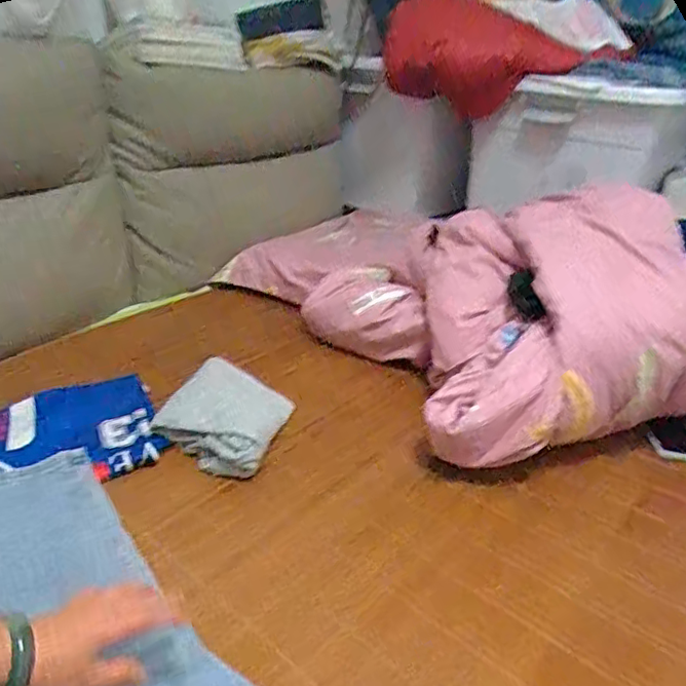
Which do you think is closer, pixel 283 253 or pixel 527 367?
pixel 527 367

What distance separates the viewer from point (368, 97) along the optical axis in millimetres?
1730

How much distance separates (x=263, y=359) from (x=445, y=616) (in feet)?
2.027

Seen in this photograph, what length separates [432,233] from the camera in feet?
3.978

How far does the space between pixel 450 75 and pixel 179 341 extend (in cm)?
92.9

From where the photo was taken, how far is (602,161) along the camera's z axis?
141.3 centimetres

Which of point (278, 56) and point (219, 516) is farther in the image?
point (278, 56)

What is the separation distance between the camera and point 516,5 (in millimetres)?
1583

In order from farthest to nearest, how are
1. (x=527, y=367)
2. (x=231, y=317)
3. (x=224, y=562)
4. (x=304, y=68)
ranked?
(x=304, y=68), (x=231, y=317), (x=527, y=367), (x=224, y=562)

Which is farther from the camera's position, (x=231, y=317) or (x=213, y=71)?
(x=213, y=71)

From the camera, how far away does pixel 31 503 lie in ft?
2.355

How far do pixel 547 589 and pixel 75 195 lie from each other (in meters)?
1.069

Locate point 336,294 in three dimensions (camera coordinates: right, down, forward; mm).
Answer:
(-14, -96, 1169)

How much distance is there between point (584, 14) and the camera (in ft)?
5.020

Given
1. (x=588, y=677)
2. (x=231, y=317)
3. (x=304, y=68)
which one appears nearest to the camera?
(x=588, y=677)

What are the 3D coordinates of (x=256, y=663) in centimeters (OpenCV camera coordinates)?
(-8.5, 31.1, 58.7)

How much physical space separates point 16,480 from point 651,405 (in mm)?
902

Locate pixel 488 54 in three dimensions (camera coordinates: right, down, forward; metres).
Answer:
(0.345, -0.687, 1.421)

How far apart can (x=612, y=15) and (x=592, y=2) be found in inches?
3.51

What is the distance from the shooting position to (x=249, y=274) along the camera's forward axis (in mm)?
1511

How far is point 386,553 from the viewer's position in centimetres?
72.5

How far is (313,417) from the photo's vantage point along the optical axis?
38.07 inches

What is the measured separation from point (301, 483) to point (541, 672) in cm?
35.5
